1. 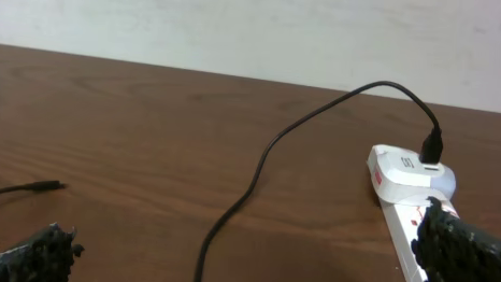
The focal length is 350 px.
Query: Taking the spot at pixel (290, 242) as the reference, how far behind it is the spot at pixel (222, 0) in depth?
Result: 22.4 centimetres
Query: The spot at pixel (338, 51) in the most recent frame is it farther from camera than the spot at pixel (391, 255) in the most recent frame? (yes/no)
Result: yes
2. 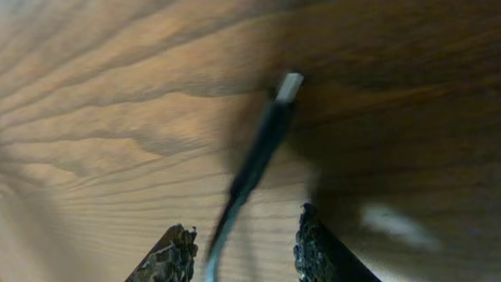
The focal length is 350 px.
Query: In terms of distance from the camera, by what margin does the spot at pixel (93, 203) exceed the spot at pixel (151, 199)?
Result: 4.4 centimetres
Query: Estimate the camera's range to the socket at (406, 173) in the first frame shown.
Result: 32.7 centimetres
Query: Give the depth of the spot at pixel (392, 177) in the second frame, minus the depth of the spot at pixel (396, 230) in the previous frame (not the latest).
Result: -24.6 centimetres
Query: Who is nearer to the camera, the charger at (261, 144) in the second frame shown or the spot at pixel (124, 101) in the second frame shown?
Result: the charger at (261, 144) in the second frame shown
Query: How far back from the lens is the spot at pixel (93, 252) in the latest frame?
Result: 23.1 centimetres
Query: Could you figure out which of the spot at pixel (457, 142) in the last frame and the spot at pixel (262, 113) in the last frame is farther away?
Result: the spot at pixel (262, 113) in the last frame
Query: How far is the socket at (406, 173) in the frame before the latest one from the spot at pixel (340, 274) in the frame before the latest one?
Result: 11.0 centimetres
